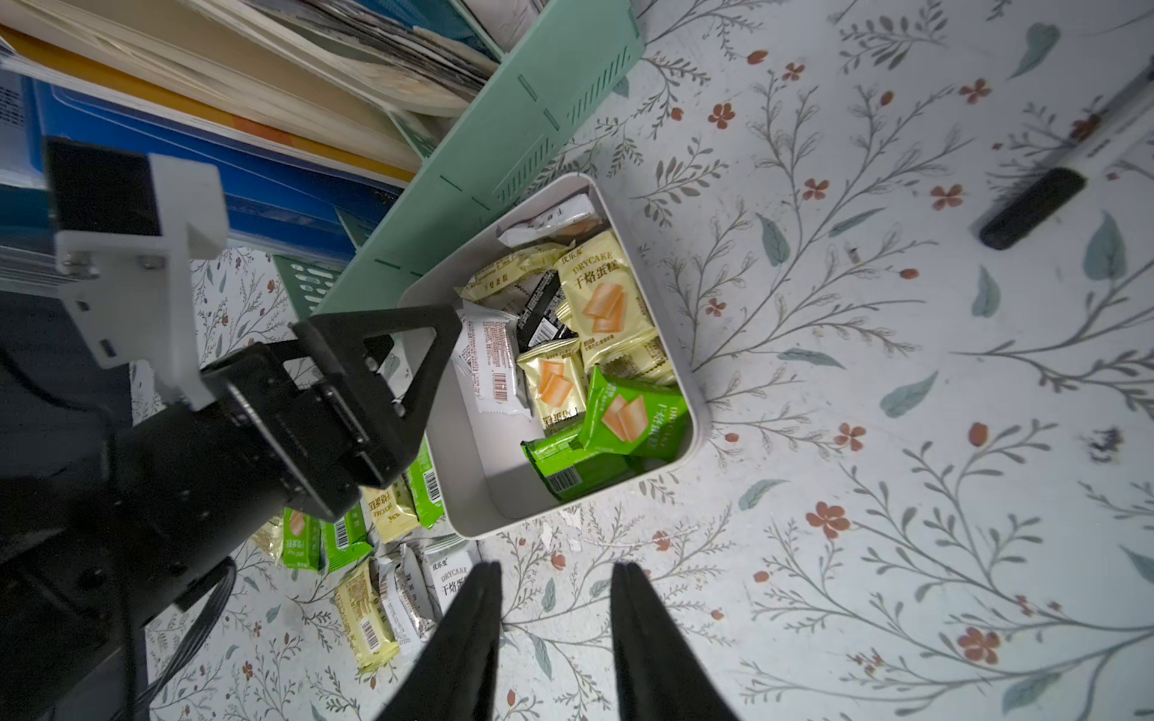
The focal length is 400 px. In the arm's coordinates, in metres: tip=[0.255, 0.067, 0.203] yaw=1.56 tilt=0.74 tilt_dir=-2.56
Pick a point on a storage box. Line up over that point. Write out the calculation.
Storage box: at (475, 498)
Spot straight below the gripper: (694, 471)
Gap right in the image ≈ -0.164 m
Gap up in the image ≈ -0.028 m
Image right, in the arm's axes = (cos(yaw), sin(yaw)) = (cos(1.56), sin(1.56)) = (0.011, 1.000)
Image up, in the arm's axes = (-sin(yaw), cos(yaw)) = (-1.000, 0.011)
Move = gap right · image right + gap up · image up = -0.164 · (0.011, 1.000) + (-0.028) · (-1.000, 0.011) = (0.026, -0.164) m
New position = tip + move = (0.255, 0.067) + (0.026, -0.164) = (0.281, -0.097) m
Distance to move = √(0.026² + (-0.164)²) = 0.166 m
Already lined up (within 0.02 m)? 0.166 ≥ 0.02, so no
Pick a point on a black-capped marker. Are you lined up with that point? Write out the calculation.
Black-capped marker: at (1030, 206)
Spot straight below the gripper: (694, 471)
Gap right in the image ≈ 0.168 m
Gap up in the image ≈ 0.134 m
Image right, in the arm's axes = (cos(yaw), sin(yaw)) = (cos(1.56), sin(1.56)) = (0.011, 1.000)
Image up, in the arm's axes = (-sin(yaw), cos(yaw)) = (-1.000, 0.011)
Move = gap right · image right + gap up · image up = 0.168 · (0.011, 1.000) + 0.134 · (-1.000, 0.011) = (-0.132, 0.169) m
New position = tip + move = (0.255, 0.067) + (-0.132, 0.169) = (0.123, 0.236) m
Distance to move = √((-0.132)² + 0.169²) = 0.214 m
Lined up (within 0.02 m)? 0.214 ≥ 0.02, so no
